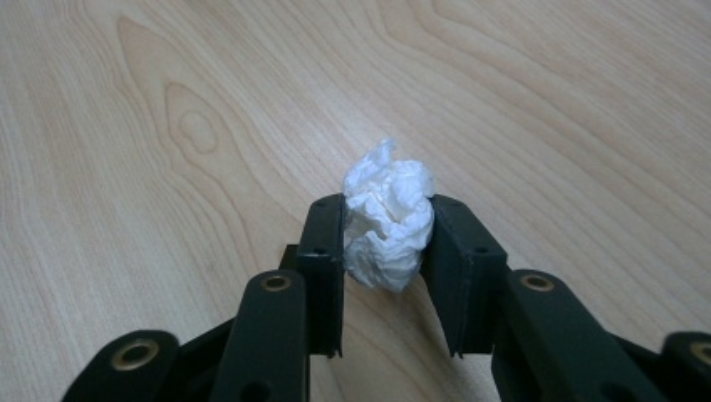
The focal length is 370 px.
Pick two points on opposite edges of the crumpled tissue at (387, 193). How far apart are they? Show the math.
Physical size ~ 4.2 cm
Edges: (386, 141), (390, 288)
Apparent size = sqrt((390 - 386)**2 + (288 - 141)**2) = 147 px
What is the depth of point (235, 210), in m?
0.140
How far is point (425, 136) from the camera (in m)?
0.144
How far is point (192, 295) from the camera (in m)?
0.129
